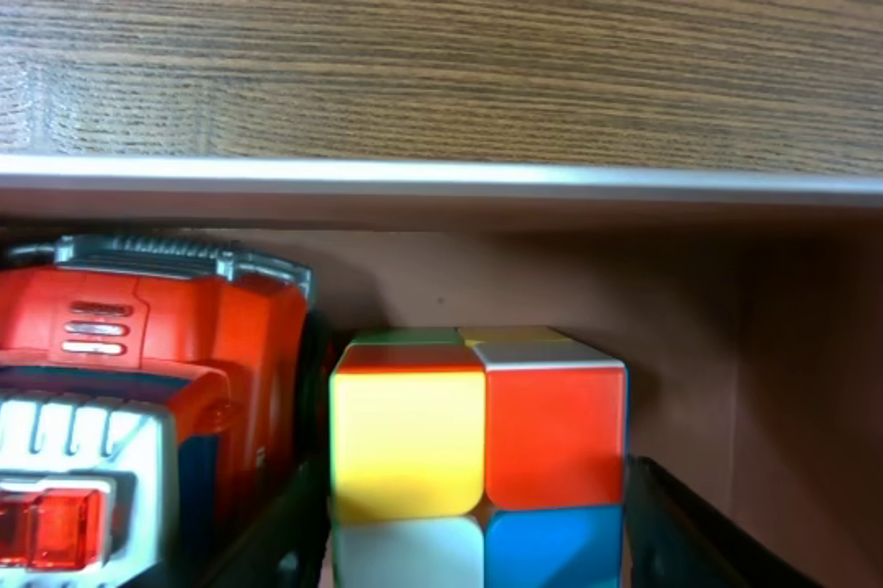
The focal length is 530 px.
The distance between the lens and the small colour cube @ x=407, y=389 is 8.5 cm.
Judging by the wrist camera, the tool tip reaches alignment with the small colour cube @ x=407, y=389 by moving up.
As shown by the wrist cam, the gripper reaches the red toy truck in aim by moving up.
